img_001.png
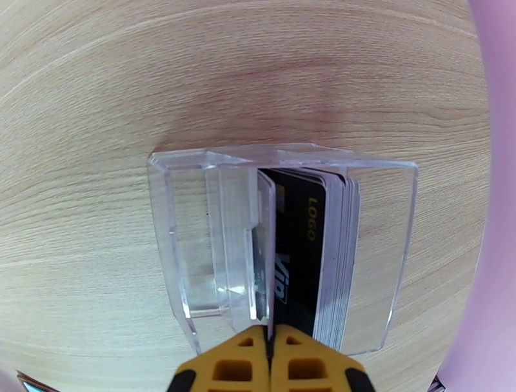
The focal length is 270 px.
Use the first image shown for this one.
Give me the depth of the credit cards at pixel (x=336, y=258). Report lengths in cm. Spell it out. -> nine centimetres
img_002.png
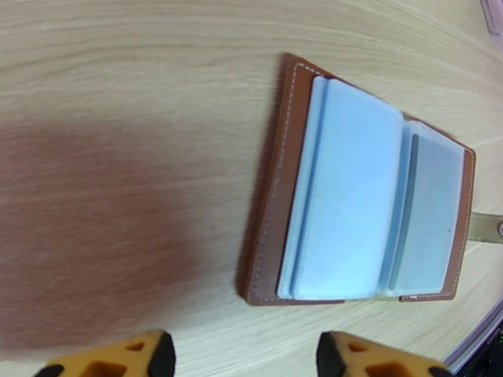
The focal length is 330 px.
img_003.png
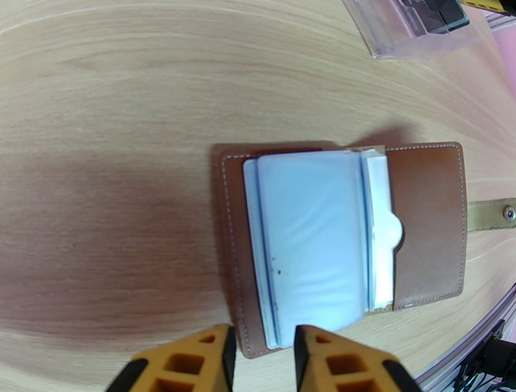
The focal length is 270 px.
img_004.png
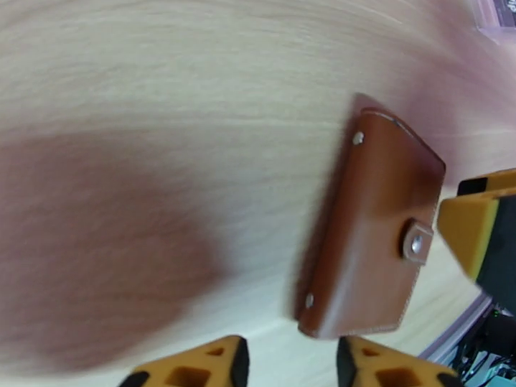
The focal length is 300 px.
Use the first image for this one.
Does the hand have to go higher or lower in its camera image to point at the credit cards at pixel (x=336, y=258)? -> up
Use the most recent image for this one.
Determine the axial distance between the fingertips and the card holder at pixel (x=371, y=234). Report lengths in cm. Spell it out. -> five centimetres
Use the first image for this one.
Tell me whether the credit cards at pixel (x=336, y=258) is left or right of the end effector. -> right
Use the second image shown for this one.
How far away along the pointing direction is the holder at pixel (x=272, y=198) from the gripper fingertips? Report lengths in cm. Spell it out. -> five centimetres
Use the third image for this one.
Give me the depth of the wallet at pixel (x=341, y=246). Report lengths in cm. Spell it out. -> thirteen centimetres
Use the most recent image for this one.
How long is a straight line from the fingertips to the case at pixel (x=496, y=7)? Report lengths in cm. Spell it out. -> thirty-eight centimetres
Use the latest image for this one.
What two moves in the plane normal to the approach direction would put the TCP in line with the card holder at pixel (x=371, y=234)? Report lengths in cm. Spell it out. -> three centimetres to the right / one centimetre up
